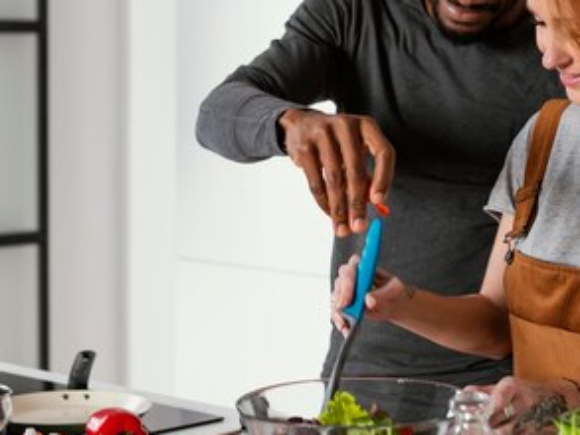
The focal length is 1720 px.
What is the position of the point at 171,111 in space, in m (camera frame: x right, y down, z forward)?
(-0.35, -0.31, 5.12)

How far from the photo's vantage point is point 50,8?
500 cm

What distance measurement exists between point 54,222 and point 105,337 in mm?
392

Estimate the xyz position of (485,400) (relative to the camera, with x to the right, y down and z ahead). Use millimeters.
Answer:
(188, 176, 1648)

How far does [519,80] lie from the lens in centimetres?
253

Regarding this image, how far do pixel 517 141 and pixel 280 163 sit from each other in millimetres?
2082

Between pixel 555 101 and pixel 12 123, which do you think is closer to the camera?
pixel 555 101

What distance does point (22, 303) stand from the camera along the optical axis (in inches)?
199

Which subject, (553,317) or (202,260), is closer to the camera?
(553,317)

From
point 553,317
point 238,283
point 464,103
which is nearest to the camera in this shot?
point 553,317

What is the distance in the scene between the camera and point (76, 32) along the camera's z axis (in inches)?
199

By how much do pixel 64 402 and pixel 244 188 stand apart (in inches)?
84.4

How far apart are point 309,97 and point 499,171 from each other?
0.30 metres

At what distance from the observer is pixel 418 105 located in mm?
2564

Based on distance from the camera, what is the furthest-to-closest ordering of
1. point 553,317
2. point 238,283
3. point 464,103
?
point 238,283, point 464,103, point 553,317

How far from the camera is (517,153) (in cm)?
233

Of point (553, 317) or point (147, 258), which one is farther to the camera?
point (147, 258)

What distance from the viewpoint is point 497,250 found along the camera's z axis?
2.33m

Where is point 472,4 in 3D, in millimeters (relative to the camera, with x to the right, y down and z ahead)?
(256, -299, 2405)

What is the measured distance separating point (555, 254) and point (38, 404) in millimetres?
759

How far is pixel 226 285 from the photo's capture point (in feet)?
15.2

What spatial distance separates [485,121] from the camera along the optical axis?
253 cm

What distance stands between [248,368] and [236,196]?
46cm
